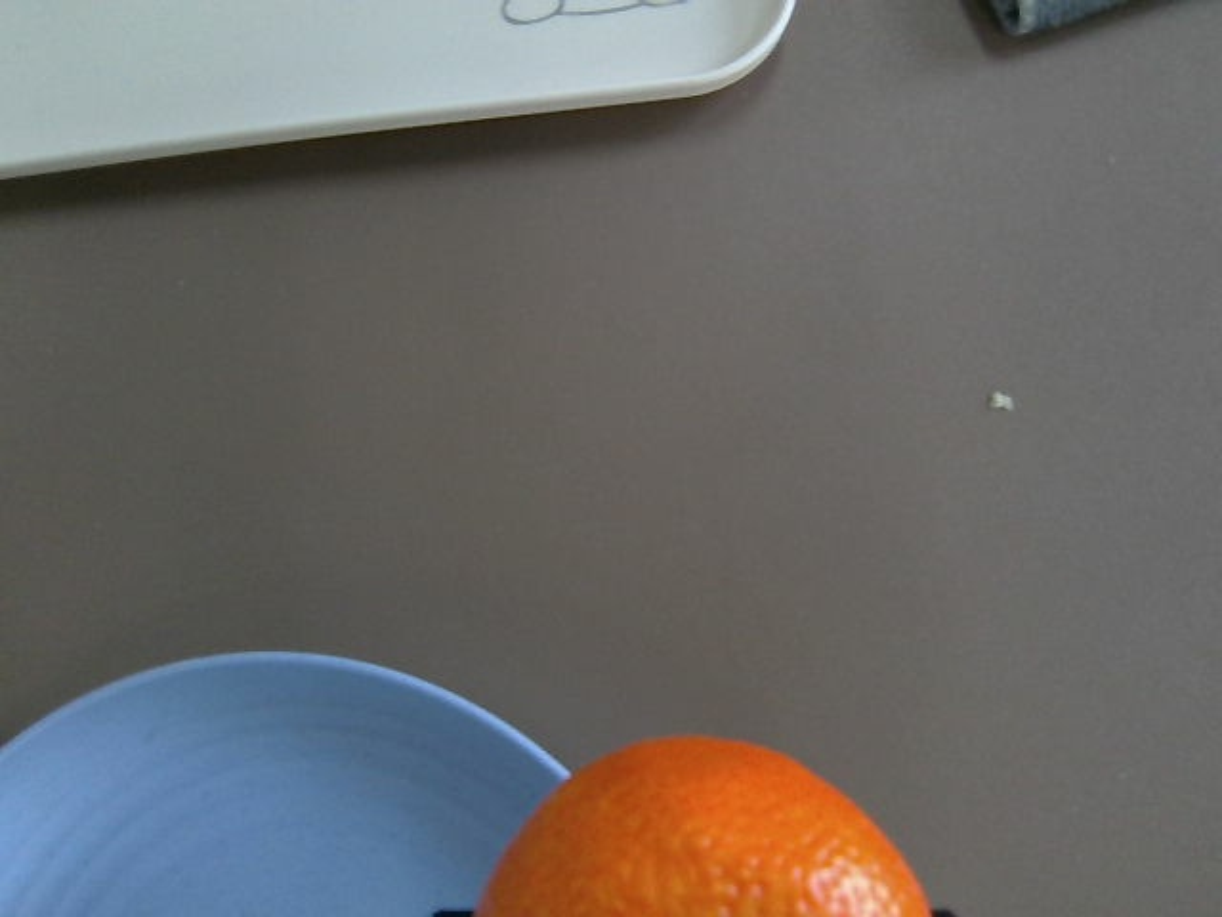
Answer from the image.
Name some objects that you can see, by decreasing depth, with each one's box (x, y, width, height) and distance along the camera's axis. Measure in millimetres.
white tray: [0, 0, 796, 178]; 287 mm
blue plate: [0, 653, 565, 264]; 233 mm

